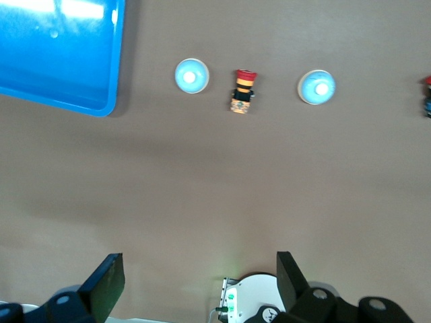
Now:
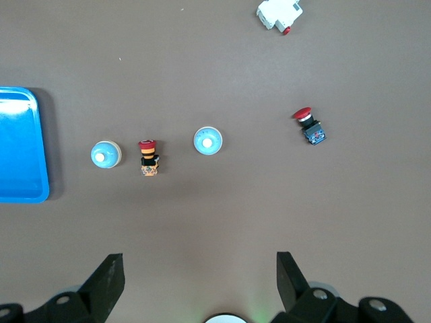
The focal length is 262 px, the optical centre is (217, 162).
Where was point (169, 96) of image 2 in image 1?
[288, 21]
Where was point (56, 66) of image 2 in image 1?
out of view
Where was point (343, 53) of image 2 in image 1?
out of view
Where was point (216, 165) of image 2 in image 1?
[313, 117]
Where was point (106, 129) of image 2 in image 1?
[199, 45]
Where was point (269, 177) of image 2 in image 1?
[366, 145]
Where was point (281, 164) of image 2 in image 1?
[385, 133]
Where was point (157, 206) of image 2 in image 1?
[233, 149]
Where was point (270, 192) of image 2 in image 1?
[360, 161]
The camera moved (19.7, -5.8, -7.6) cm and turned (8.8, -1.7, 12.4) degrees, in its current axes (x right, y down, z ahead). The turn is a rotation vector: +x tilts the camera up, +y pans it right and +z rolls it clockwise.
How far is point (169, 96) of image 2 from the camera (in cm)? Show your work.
Match in image 1: (288, 21)
Lens distortion: small
Corrected for the turn = (288, 21) rotated by (-8.8, 1.7, -12.4) degrees = (265, 57)
Shift in x = 265 - 169 = 96 px
Pixels from centre = 265 - 217 = 48 px
Depth = (focal length * move right - pixels from centre * move ahead) / shift = (262 * 19.7 - 48 * (-7.6)) / 96 = (5161.4 - (-364.8)) / 96 = 5526.2 / 96 = 57.6 cm
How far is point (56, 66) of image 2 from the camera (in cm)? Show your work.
Match in image 1: out of view, so can't triangulate
Depth by eye ~ 56.4 cm
